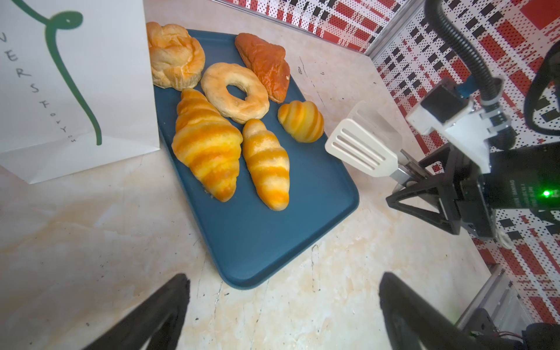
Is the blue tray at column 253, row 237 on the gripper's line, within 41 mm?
no

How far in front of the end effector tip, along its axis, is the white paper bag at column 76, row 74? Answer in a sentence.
In the gripper's forward direction, the gap from the tips to the white paper bag measures 79 mm.

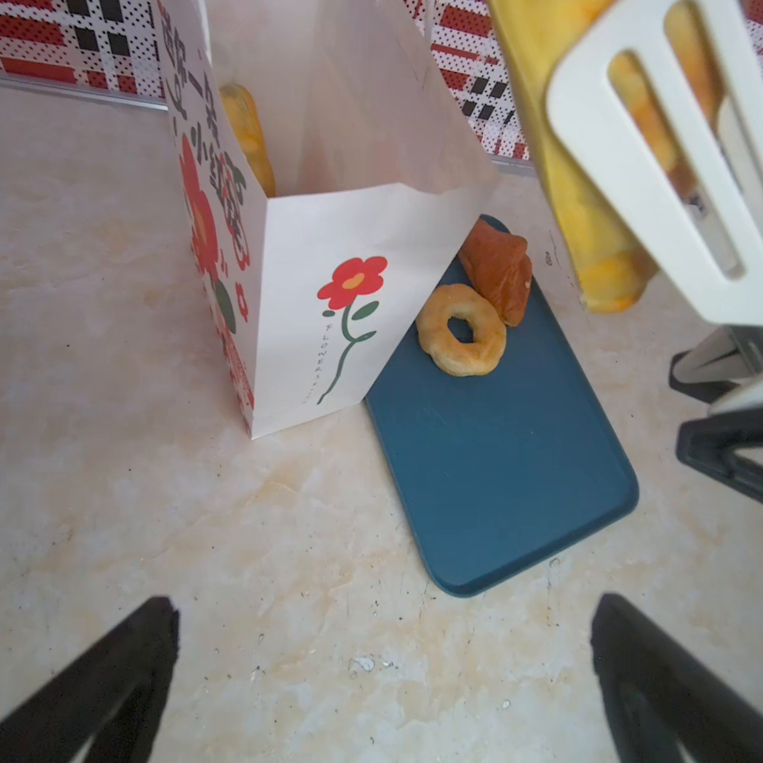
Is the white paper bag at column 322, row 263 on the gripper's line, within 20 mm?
no

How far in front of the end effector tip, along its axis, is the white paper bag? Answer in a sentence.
In the gripper's forward direction, the gap from the tips to the white paper bag measures 138 mm.

